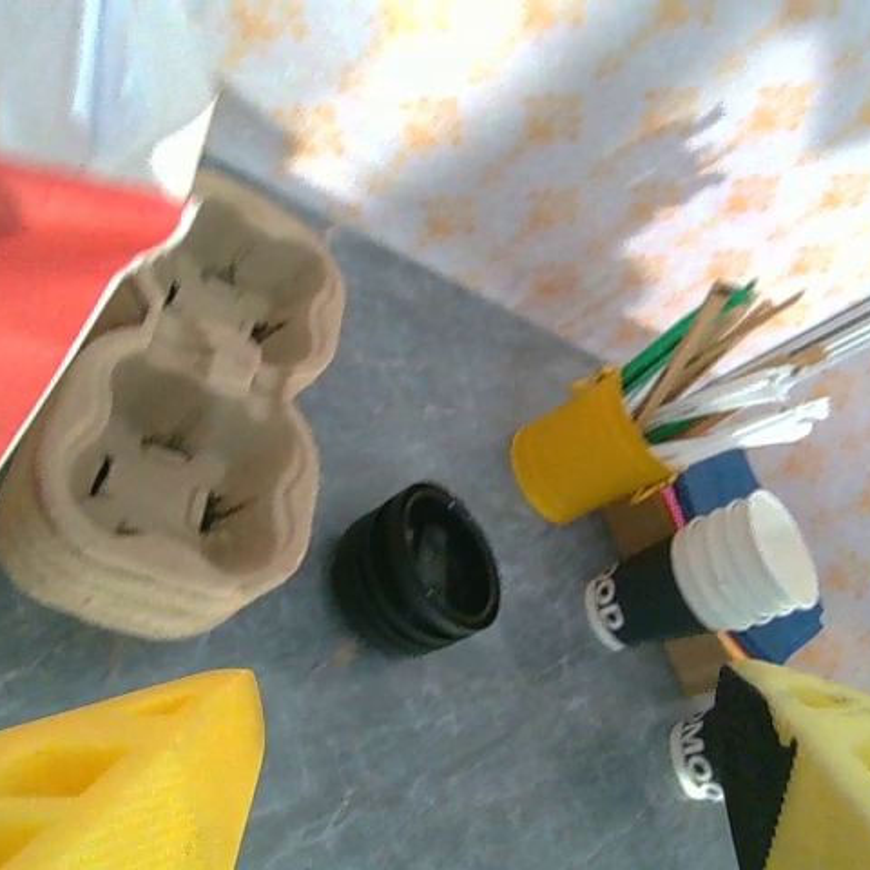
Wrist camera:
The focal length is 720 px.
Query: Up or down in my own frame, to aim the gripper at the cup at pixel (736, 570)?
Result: down
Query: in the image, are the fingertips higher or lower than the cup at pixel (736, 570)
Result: lower
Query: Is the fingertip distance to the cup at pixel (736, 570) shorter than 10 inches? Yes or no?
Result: no
